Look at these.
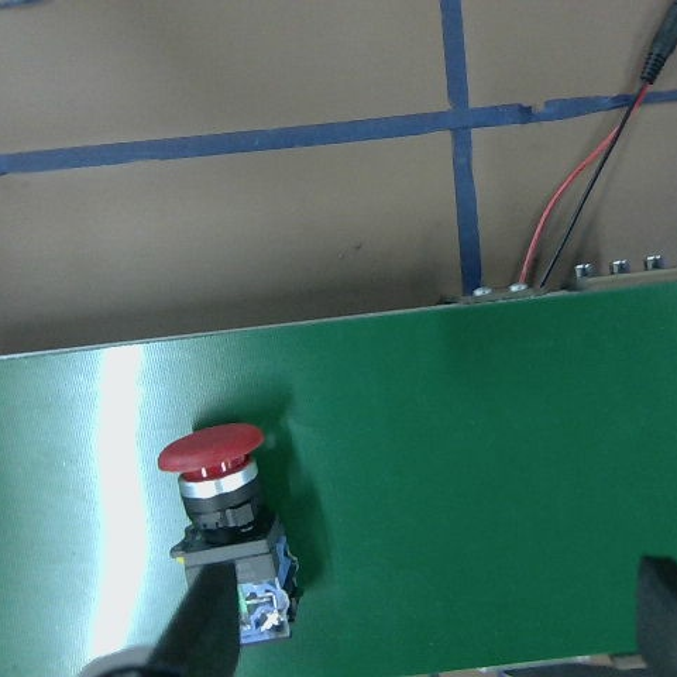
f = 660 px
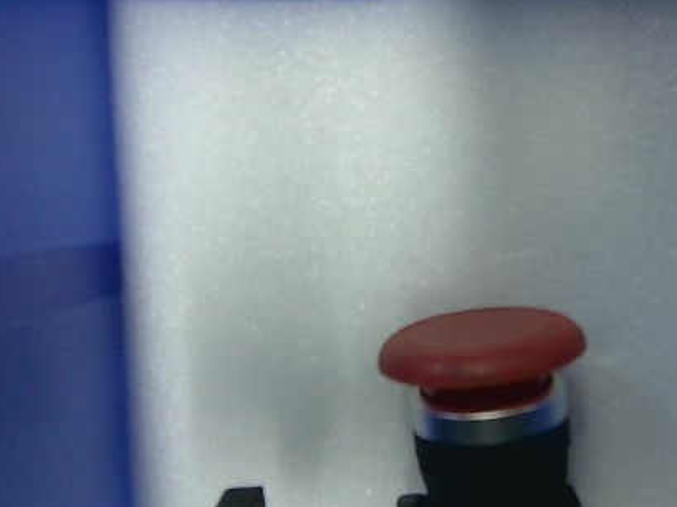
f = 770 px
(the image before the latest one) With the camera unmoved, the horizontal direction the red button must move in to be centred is right.
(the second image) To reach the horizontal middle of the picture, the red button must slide left.
